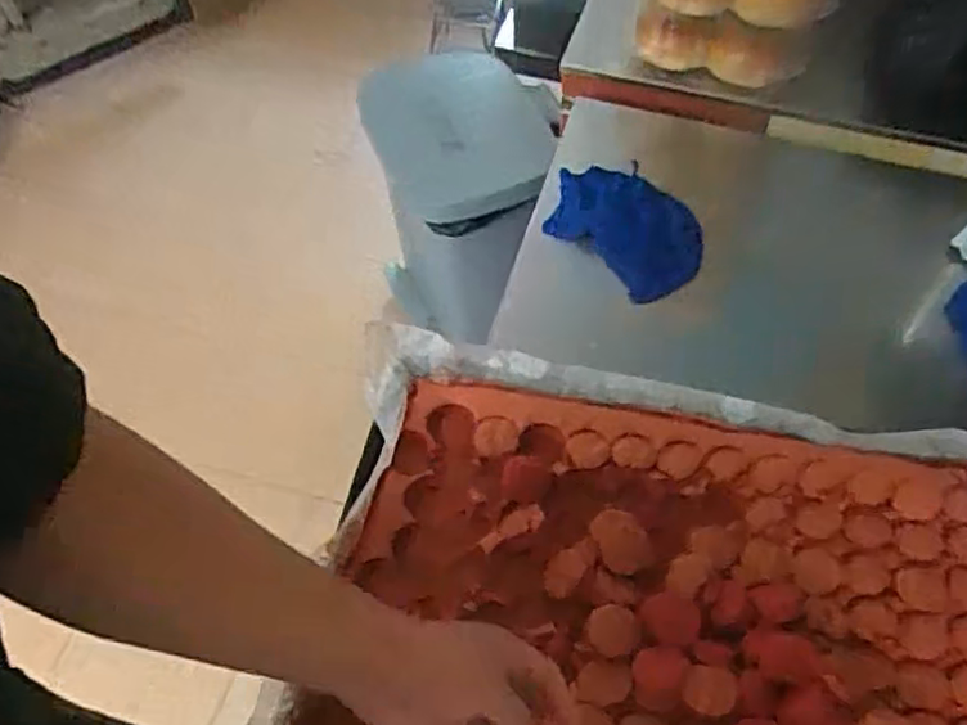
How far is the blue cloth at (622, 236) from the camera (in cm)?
94.9
